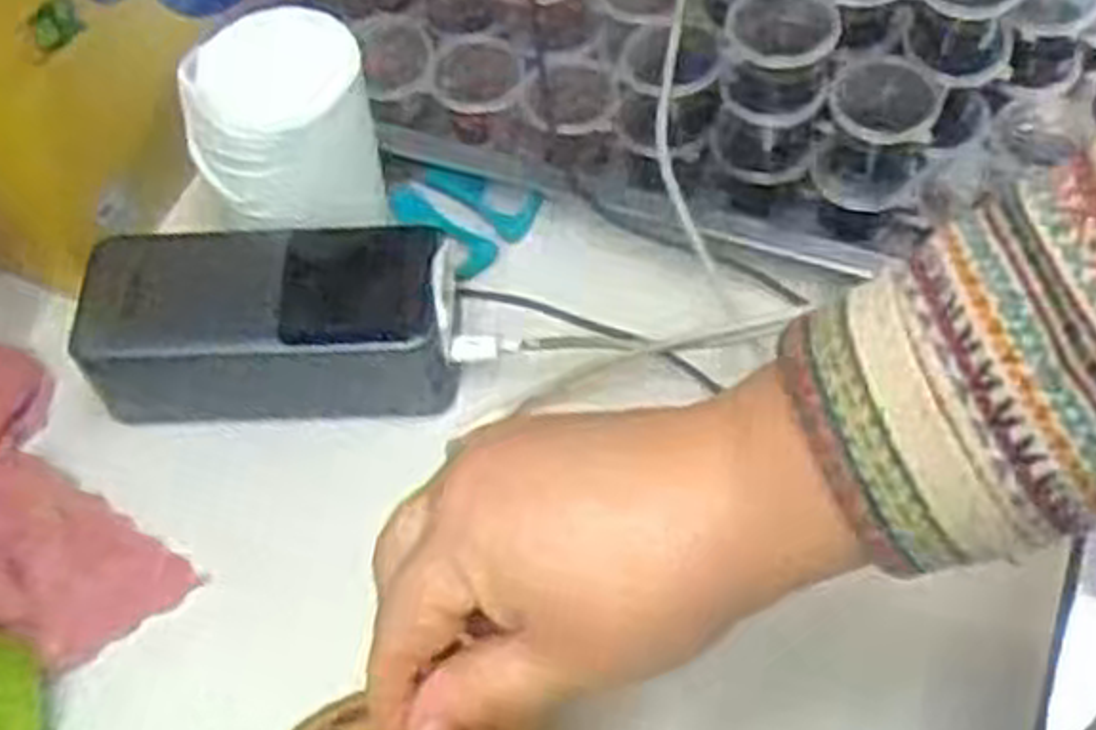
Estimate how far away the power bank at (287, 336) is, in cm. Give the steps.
Edge pixels: (68, 336), (455, 324)
True span ≈ 14.1 cm
Apparent span = √((455 - 68)² + (336 - 324)²) = 387 px
Focal length ≈ 1450 px
Depth = focal length · true span / apparent span = 1450 · 14.1 / 387 = 52.8 cm
